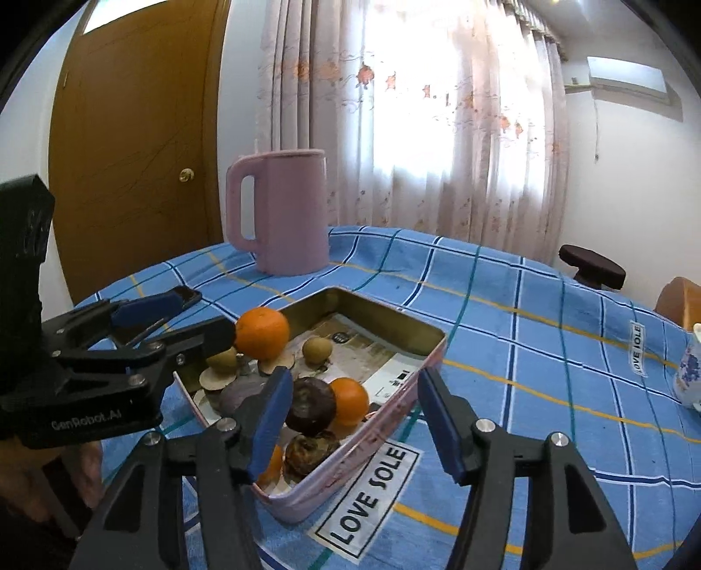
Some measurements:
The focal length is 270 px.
Ignore everything else; how wide is the green-brown fruit in inches?
Answer:
1.1
Which is farther from the spot the photo was taken from, the pink tin tray or the pink kettle?
Answer:
pink kettle
In three-dimensional space, how far apart are the pink tin tray @ (397, 410) and the pink kettle @ (281, 211) in inches?
Answer:
14.1
